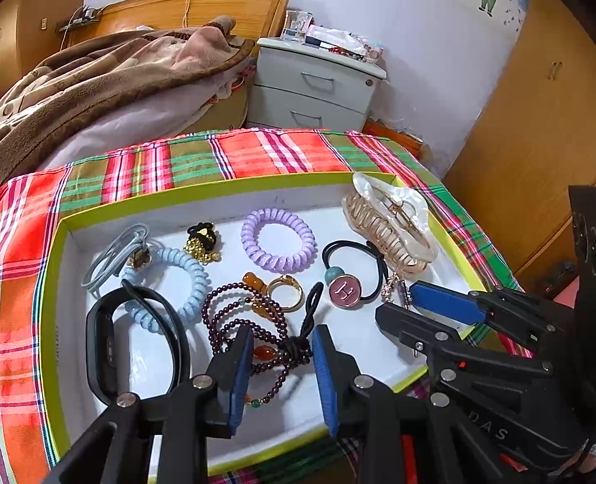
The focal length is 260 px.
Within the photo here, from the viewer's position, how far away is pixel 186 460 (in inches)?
1.52

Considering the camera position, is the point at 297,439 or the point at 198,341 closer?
the point at 297,439

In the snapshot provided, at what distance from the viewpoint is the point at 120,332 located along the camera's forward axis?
108 millimetres

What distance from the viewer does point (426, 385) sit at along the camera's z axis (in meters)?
0.133

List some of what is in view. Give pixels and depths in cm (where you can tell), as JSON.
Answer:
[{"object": "grey nightstand", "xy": [315, 93], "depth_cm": 71.3}, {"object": "dark red bead bracelet", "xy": [219, 309]}, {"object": "brown blanket", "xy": [77, 89]}, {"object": "black knotted hair tie", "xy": [298, 347]}, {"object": "black wristband", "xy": [98, 343], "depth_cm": 8.6}, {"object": "wooden wardrobe", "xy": [536, 126]}]

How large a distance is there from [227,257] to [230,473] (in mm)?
126

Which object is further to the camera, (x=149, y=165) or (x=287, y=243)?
(x=149, y=165)

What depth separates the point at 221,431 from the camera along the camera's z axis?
0.057m

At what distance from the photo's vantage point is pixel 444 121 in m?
1.055

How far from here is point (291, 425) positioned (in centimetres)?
10.2

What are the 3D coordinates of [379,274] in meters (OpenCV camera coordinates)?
(0.059, 0.022, 0.177)

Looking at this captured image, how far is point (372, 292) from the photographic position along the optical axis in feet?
0.557

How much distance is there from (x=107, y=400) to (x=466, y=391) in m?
0.150

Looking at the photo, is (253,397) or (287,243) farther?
(287,243)

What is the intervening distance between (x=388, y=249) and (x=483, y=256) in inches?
6.38

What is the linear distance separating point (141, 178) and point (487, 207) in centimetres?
111.6

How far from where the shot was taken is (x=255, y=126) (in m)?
0.822

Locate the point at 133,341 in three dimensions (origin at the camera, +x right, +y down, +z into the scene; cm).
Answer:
(-8.7, 5.1, 10.8)
